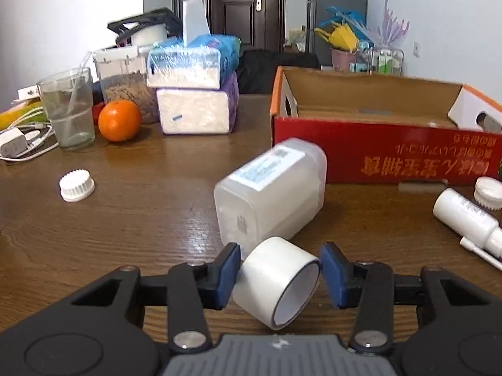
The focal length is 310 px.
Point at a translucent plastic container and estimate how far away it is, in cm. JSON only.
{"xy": [275, 195], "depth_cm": 20.3}
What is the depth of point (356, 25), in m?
2.252
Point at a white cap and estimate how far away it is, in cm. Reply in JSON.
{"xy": [76, 185], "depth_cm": 27.8}
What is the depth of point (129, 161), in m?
0.358
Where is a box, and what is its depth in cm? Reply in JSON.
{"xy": [378, 127], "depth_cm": 28.0}
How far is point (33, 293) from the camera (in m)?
0.173
